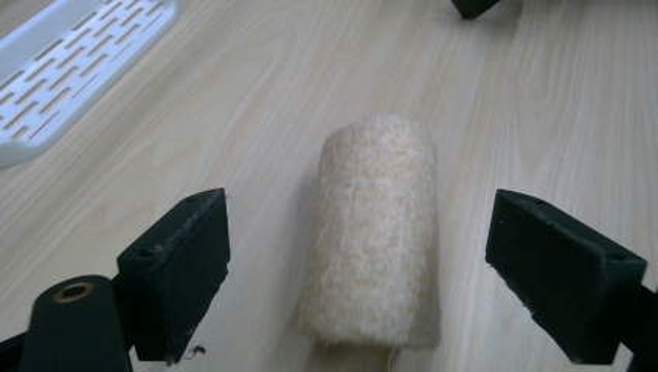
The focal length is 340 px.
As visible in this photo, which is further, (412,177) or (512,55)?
(512,55)

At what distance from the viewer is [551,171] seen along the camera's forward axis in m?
0.17

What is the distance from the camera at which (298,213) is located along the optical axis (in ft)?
0.53

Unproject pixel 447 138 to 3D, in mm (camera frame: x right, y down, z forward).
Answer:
(65, -26, 184)

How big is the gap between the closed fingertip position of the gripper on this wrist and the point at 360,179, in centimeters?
1.1

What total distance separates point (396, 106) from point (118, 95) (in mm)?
164

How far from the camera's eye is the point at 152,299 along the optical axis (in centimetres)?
6.3

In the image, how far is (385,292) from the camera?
0.325ft

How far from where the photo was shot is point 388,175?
0.12 m

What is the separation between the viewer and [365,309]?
0.10 m

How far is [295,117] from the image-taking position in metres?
0.19

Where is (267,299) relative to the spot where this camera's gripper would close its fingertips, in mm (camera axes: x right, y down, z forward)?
(-36, 41, 29)

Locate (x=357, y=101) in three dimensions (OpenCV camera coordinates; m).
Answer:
(0.017, -0.050, 0.197)

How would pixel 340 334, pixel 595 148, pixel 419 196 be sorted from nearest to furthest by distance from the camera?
1. pixel 340 334
2. pixel 419 196
3. pixel 595 148

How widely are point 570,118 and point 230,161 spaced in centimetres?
19.2

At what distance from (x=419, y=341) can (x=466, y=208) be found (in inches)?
3.34

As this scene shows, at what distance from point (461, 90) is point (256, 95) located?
0.12 metres

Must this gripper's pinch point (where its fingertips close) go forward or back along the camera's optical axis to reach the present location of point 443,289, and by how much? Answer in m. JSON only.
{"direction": "forward", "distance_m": 0.032}

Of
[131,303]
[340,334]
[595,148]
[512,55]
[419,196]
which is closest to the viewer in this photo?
[131,303]

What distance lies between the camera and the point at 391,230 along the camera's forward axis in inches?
4.25

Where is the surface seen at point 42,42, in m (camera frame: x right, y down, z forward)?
(-0.182, -0.092, 0.213)

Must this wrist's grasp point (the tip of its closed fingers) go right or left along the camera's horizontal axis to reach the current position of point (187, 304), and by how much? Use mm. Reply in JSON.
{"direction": "left", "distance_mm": 39}

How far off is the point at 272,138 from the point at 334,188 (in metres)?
0.07

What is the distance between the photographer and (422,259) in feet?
0.35

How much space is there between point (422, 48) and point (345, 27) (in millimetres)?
55

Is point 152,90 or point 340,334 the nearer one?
point 340,334

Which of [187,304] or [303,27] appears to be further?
[303,27]
